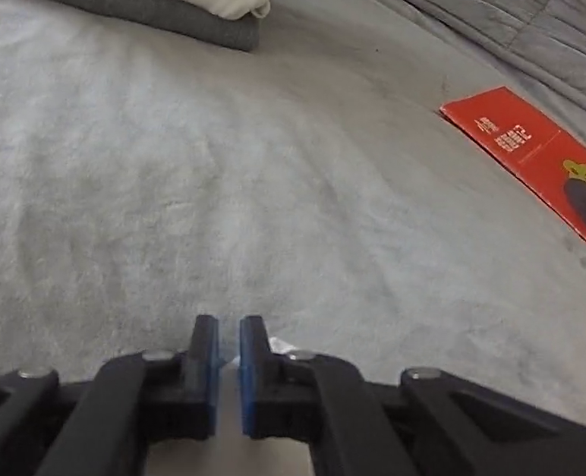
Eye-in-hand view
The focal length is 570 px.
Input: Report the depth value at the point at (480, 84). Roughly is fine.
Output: 49 centimetres
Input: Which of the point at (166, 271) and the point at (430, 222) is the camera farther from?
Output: the point at (430, 222)
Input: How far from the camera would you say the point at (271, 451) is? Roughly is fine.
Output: 14 centimetres
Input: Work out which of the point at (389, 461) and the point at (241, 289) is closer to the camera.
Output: the point at (389, 461)
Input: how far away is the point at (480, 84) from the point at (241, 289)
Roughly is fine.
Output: 39 centimetres
